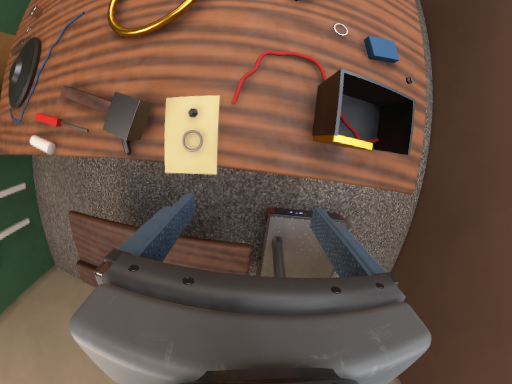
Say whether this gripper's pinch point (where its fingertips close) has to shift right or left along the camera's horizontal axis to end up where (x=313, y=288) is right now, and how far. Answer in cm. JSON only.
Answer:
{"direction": "right", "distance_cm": 2.5}

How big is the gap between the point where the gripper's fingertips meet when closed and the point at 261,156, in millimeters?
245

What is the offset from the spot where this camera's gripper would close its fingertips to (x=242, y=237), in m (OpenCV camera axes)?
(-0.093, 0.299, 1.141)

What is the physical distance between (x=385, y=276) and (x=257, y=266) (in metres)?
1.358

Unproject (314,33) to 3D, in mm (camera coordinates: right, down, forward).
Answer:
(141, -383, 349)

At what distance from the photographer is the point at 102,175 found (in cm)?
120.6

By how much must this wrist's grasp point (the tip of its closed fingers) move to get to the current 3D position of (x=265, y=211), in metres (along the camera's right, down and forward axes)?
(0.065, 0.109, 1.091)

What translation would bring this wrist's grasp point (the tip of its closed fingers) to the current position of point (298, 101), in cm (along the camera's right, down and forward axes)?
(9.7, -22.3, 19.1)

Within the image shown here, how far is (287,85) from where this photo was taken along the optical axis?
388 millimetres

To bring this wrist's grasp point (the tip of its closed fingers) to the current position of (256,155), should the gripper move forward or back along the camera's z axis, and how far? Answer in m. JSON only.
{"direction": "forward", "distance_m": 0.223}

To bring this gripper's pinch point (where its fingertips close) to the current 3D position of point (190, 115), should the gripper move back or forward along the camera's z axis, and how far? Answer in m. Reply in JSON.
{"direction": "forward", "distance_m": 0.183}

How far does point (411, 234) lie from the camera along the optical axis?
1.329 meters

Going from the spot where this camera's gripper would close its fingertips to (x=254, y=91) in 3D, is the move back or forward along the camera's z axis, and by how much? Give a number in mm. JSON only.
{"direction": "forward", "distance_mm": 184}

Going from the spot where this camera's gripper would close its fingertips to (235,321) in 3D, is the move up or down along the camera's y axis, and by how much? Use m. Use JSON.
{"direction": "down", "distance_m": 0.018}

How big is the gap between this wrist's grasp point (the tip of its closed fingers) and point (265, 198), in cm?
106.9

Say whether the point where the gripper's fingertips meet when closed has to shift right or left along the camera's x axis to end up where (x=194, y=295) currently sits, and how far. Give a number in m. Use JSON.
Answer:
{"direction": "left", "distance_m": 0.019}

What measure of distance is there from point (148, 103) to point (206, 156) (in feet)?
0.597

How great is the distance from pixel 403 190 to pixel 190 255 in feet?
2.821

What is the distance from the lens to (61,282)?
4.340ft

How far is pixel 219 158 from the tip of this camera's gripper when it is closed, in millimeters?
256
